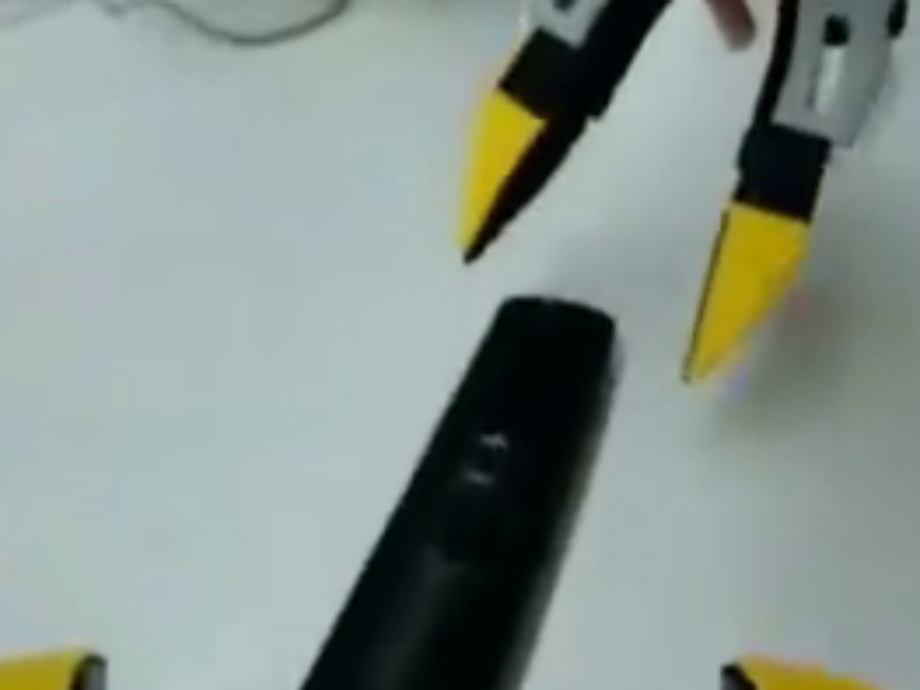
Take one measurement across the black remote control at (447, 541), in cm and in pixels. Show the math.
Real span ~ 4.1 cm
Edge pixels: (392, 512), (547, 594)
Span in the image = sqrt((547 - 392)**2 + (594 - 512)**2) = 175 px
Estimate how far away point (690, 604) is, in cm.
15.7
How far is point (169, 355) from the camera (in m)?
0.237
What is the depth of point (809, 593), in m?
0.154
